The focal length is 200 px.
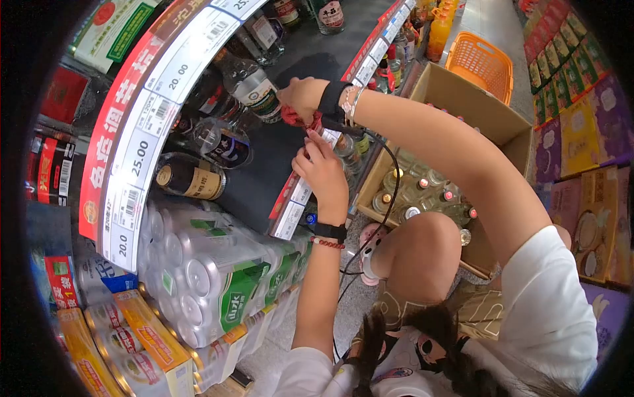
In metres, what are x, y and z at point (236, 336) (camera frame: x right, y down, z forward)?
(-0.213, 0.282, 0.330)

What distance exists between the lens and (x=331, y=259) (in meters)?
0.347

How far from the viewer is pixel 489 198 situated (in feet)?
0.502

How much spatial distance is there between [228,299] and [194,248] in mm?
94

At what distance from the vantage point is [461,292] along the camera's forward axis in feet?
1.558

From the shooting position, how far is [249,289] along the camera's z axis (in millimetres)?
312

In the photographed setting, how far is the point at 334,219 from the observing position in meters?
0.354

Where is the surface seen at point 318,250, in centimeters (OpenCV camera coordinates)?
(-2.9, 8.1, 34.8)

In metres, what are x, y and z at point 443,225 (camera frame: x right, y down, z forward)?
(0.184, 0.036, 0.312)

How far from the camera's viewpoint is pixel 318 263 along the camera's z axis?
1.125ft

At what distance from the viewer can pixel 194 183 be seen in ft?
1.073

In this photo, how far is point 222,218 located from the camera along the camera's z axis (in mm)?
380

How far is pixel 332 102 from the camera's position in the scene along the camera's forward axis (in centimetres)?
22.8

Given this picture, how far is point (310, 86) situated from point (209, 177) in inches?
10.92
